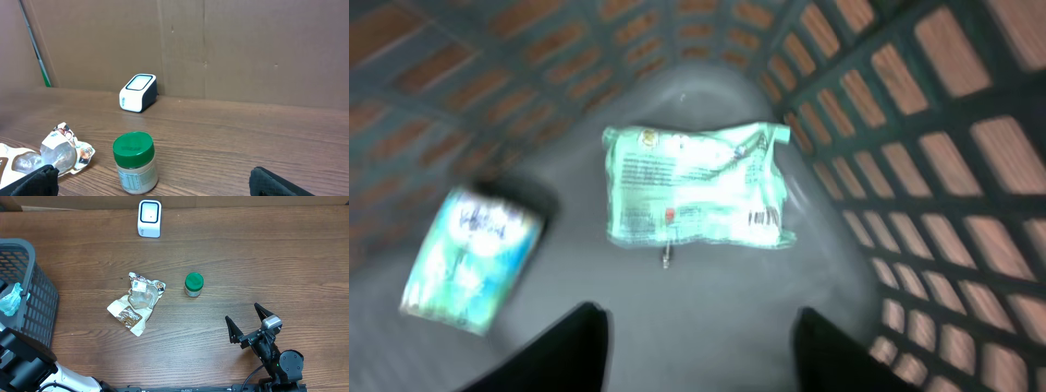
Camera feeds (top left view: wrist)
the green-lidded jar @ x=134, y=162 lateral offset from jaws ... left by 3.6 cm
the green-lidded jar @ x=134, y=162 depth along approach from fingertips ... 15.4 cm
